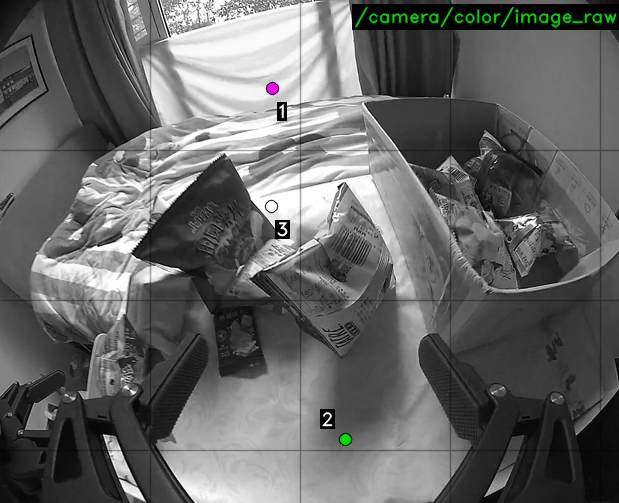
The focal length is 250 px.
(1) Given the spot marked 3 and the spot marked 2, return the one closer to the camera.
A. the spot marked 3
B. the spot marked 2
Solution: B
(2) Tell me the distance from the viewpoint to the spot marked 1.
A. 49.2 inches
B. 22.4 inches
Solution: A
